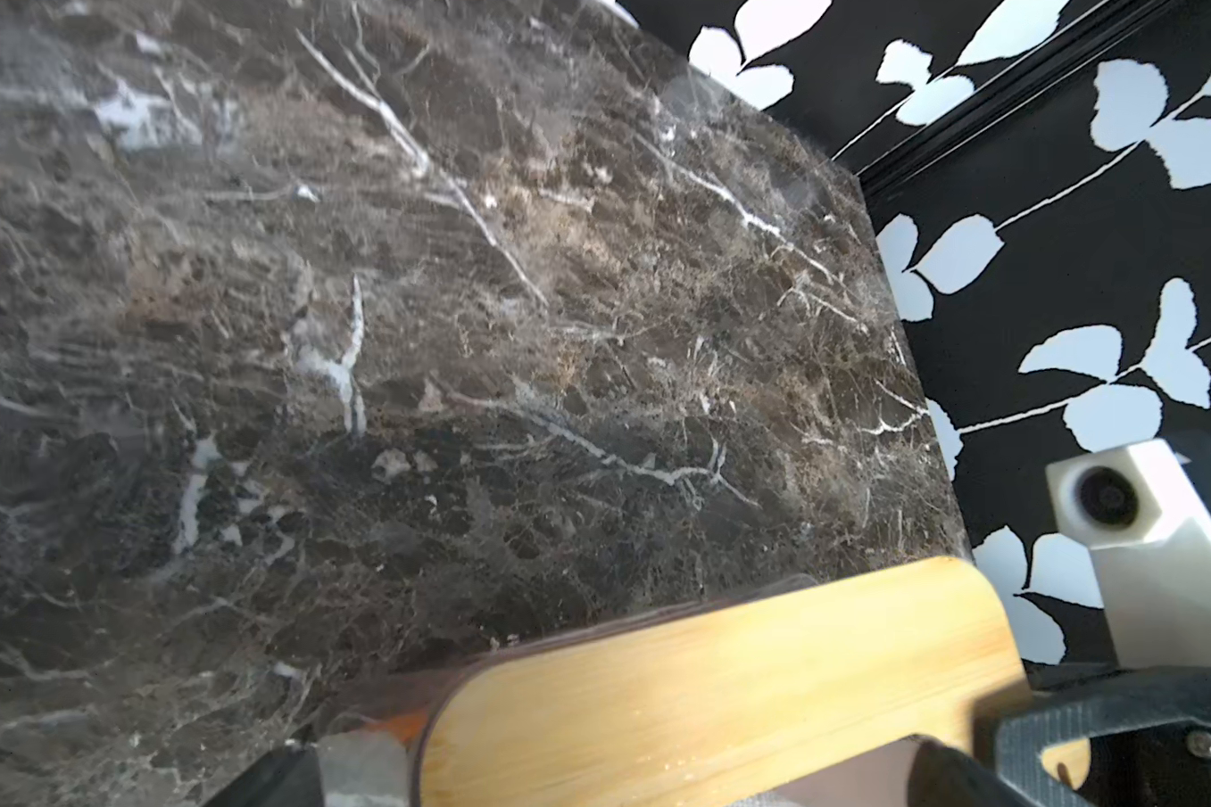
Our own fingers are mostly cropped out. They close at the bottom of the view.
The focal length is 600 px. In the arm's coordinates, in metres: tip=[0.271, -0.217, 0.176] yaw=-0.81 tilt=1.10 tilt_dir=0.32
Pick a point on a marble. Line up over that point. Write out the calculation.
Marble: pixel (335, 336)
Where the gripper would land: (462, 770)
Offset right in the image ~ -0.024 m
Offset up in the image ~ 0.154 m
Image right, in the arm's axes = (cos(yaw), sin(yaw)) = (cos(-0.81), sin(-0.81)) = (0.689, -0.724)
Image up, in the arm's axes = (-sin(yaw), cos(yaw)) = (0.724, 0.689)
Move = offset right * image right + offset up * image up = -0.024 * (0.689, -0.724) + 0.154 * (0.724, 0.689) = (0.095, 0.123) m
New position = tip + move = (0.271, -0.217) + (0.095, 0.123) = (0.366, -0.094) m
Distance to move = sqrt(0.095**2 + 0.123**2) = 0.155 m
Lined up already (within 0.02 m)? 0.155 >= 0.02, so no
